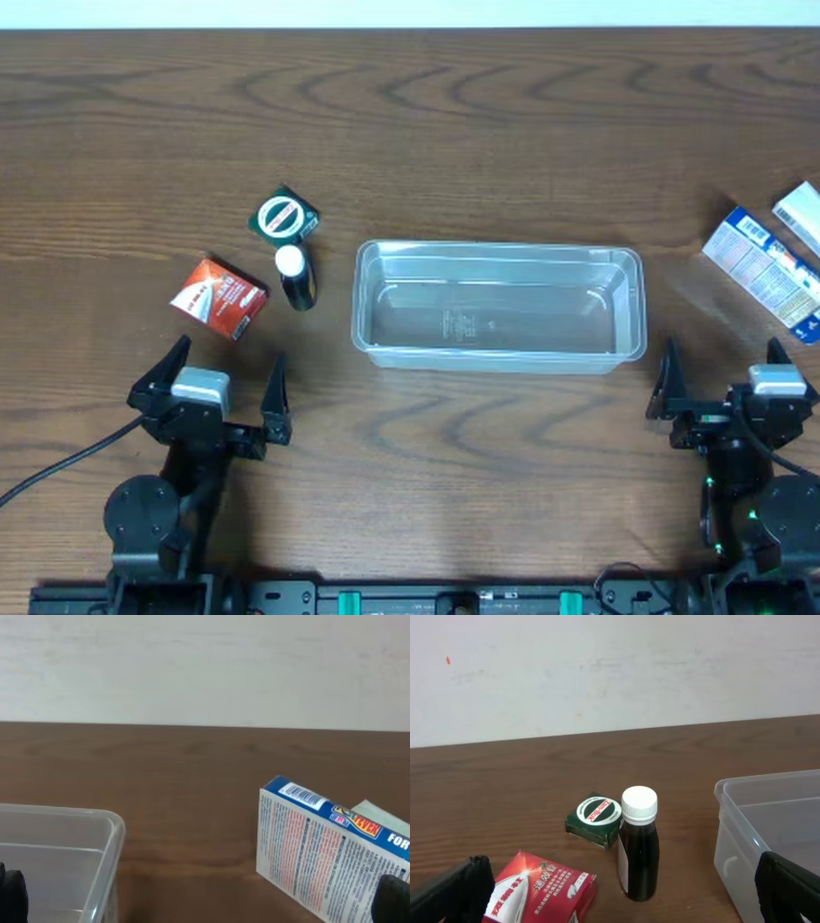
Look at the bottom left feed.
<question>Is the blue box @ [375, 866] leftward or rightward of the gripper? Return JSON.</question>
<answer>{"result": "right"}</answer>
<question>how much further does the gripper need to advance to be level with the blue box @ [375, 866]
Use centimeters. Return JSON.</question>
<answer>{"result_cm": 10.6}</answer>
